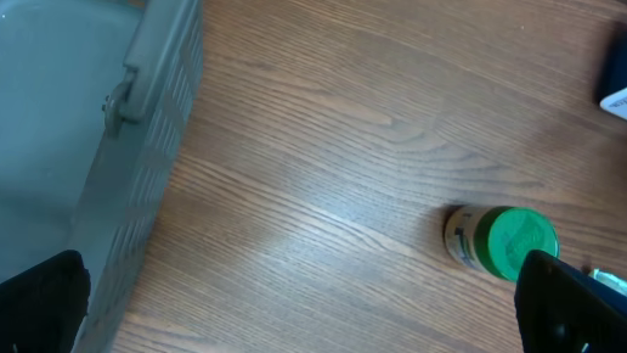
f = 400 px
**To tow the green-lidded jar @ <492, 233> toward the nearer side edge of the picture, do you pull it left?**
no

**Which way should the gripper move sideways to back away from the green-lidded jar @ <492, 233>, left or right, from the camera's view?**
left

